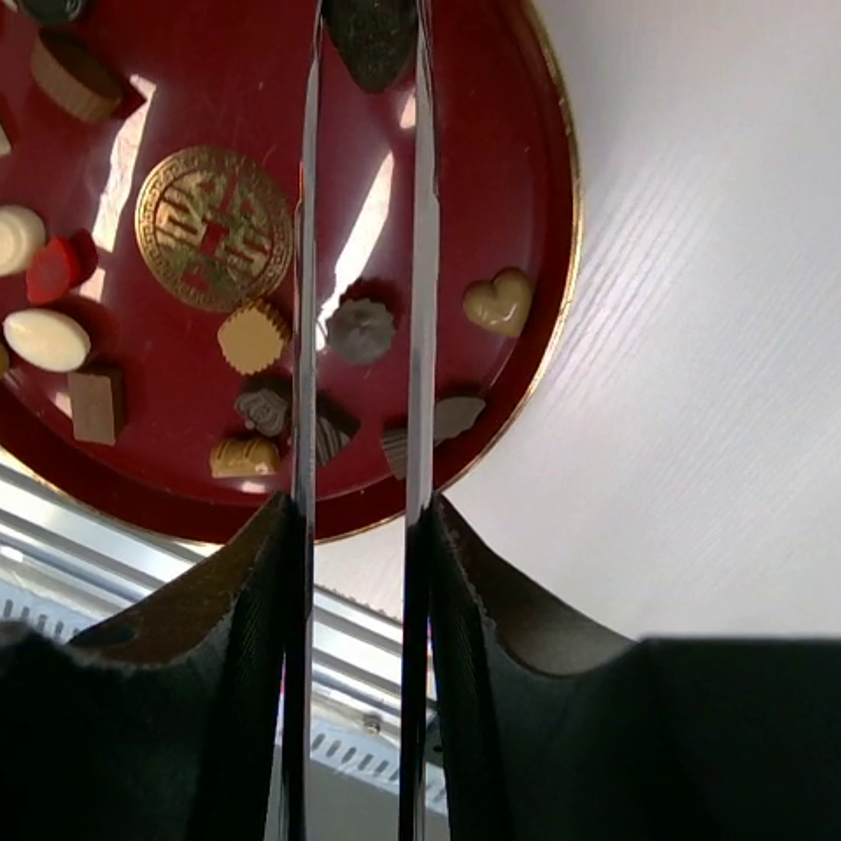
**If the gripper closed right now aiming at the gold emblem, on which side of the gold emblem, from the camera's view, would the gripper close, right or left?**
Right

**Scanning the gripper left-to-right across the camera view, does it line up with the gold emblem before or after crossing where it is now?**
Before

